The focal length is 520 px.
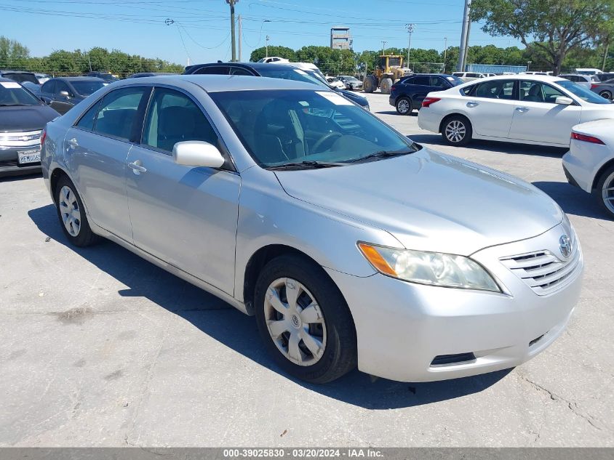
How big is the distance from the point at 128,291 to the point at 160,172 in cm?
114

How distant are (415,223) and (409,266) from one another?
0.25 meters

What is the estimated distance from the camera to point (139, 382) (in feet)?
9.71

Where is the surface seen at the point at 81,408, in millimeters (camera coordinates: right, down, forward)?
(-1188, 937, 2736)

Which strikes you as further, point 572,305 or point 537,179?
point 537,179

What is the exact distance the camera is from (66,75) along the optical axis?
2058 inches

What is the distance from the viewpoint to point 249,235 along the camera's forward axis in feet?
9.69

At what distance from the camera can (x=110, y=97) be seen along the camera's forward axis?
446cm

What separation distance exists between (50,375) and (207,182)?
146cm

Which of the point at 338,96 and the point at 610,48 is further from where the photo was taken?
the point at 610,48

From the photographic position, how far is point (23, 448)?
8.04 feet

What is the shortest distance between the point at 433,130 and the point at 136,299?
9058 mm

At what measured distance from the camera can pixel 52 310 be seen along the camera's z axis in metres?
3.85

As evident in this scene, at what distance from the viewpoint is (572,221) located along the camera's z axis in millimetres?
5990

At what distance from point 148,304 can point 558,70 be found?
44.0 m

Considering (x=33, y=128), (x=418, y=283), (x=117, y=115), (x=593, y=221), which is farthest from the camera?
(x=33, y=128)

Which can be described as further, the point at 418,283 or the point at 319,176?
the point at 319,176

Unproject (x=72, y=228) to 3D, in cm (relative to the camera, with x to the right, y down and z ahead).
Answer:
(-224, -1, 498)

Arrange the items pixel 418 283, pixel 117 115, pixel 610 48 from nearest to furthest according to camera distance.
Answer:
pixel 418 283 < pixel 117 115 < pixel 610 48

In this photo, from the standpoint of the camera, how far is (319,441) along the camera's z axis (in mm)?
2502

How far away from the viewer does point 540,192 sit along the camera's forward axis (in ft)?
11.2

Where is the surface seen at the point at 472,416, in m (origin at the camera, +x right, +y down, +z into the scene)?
(0.86, 0.96, 2.69)

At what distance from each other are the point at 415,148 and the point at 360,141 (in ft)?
1.58
